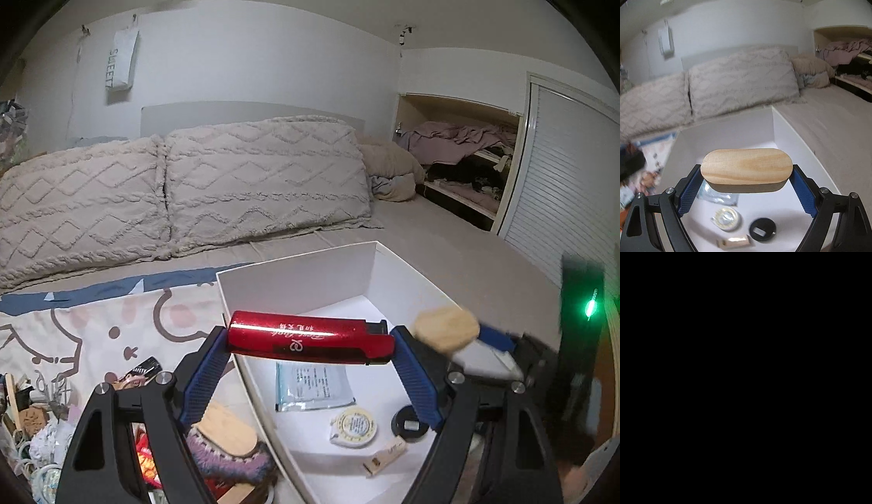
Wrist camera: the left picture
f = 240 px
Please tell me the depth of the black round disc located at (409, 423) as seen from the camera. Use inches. Estimated at 8.7 inches.
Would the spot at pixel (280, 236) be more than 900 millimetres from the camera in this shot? no
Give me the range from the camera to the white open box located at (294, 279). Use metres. 0.341 metres or so.
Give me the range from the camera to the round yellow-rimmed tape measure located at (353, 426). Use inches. 8.7 inches, roughly.
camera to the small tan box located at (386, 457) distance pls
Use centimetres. Roughly 18.6 centimetres from the viewpoint.
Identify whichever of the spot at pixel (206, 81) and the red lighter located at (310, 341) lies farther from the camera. Looks like the spot at pixel (206, 81).
